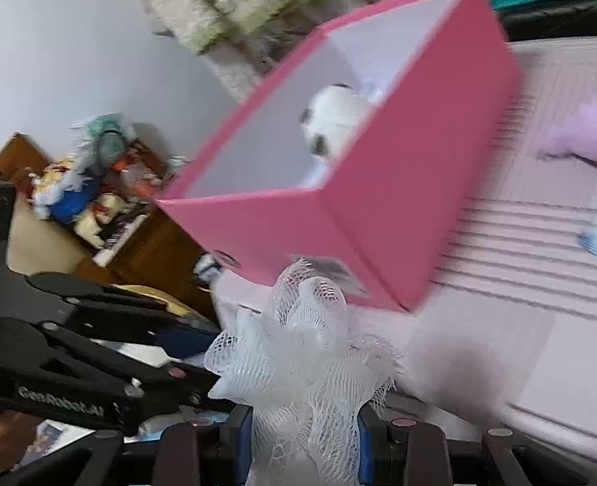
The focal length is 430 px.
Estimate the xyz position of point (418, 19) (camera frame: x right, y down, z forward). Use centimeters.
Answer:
(11.6, -22.6, 38.5)

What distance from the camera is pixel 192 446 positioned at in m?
0.08

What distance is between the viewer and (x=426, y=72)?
0.26 meters

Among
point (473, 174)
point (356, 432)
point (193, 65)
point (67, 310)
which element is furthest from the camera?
point (193, 65)

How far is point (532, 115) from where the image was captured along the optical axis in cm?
32.0

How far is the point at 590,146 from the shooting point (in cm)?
22.9

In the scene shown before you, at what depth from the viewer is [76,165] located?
52.72 inches

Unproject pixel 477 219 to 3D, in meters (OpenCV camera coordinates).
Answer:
(0.122, -0.019, 0.283)

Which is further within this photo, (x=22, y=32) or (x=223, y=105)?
(x=223, y=105)

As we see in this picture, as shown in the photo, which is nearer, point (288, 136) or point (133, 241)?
point (288, 136)

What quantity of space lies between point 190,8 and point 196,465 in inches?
47.83

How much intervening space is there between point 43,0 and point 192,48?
81.6cm

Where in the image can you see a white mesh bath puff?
(306,363)

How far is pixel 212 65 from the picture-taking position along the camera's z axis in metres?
1.20

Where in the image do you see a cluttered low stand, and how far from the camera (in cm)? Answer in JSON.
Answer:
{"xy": [93, 192], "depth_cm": 140.7}

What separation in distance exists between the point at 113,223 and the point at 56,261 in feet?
0.84

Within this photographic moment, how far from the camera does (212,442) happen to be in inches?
3.71

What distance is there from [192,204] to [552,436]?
26.9 cm

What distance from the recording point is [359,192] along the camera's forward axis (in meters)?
0.22
